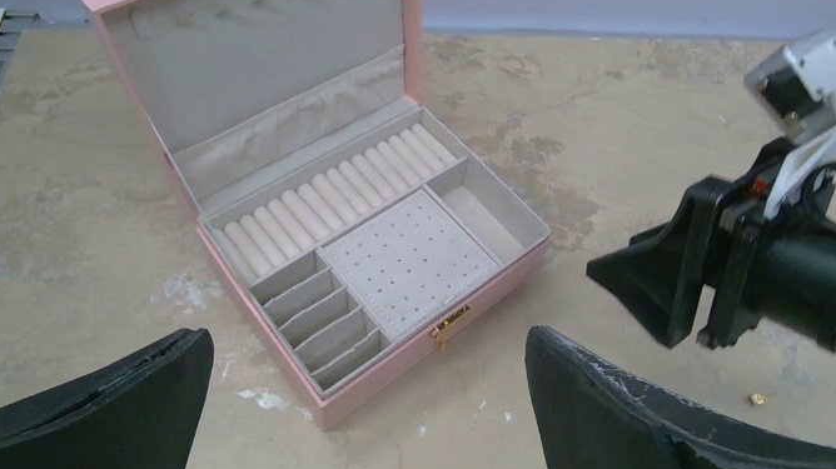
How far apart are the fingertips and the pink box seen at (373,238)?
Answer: About 0.277 m.
